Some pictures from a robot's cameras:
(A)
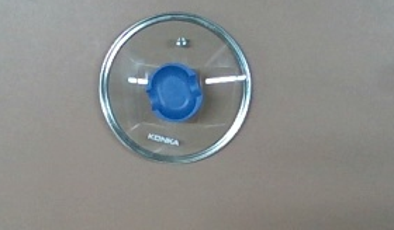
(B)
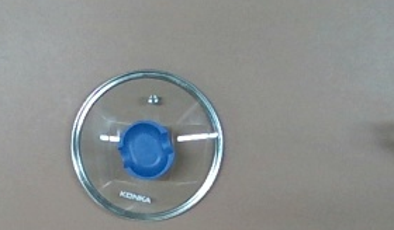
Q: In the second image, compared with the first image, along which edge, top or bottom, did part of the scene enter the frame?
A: top
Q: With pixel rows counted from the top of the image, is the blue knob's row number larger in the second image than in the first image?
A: yes
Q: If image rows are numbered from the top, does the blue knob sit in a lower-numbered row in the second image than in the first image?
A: no
